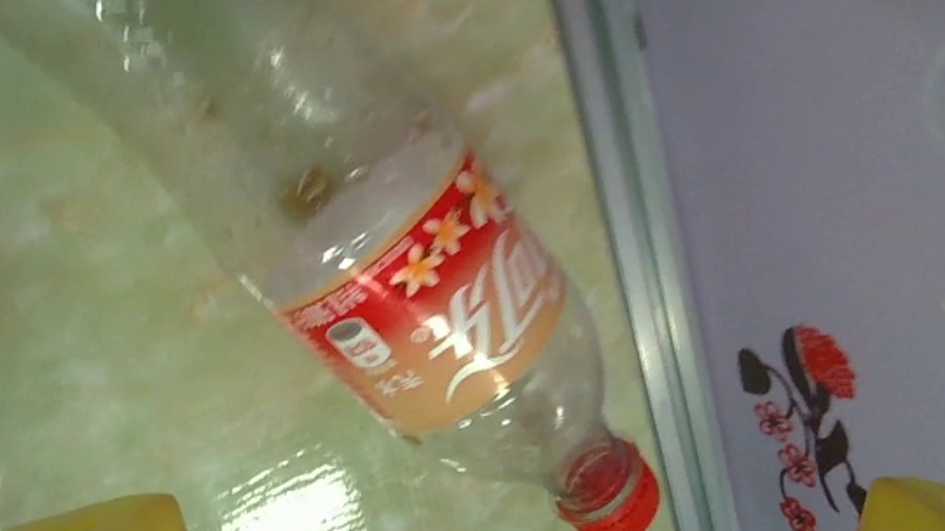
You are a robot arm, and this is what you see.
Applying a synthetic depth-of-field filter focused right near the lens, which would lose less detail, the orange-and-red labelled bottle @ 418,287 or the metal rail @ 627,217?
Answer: The orange-and-red labelled bottle
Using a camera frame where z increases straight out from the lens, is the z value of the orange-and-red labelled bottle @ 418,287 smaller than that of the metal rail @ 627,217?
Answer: Yes
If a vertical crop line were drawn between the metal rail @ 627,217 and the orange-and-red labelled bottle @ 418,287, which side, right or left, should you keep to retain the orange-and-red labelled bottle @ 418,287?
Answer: Left
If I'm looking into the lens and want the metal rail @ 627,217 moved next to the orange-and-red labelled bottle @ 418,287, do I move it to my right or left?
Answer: Right
